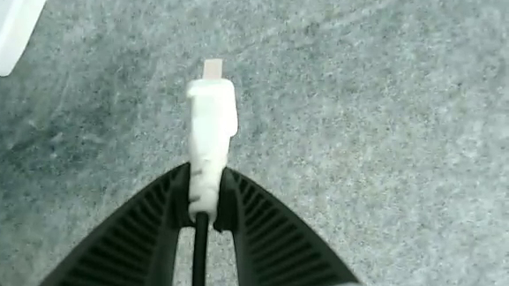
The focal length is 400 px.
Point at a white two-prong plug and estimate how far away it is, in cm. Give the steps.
Position in the image: (211, 116)
Opposite edges: (189, 141), (230, 140)
Size in pixels = √((230 − 189)² + (141 − 140)²) = 41 px
Physical size ≈ 1.3 cm
Distance = focal length × physical size ÷ size in pixels = 400 × 1.3 ÷ 41 = 12.7 cm
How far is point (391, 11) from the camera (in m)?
0.208
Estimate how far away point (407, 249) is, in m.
0.206
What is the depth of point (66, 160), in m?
0.206
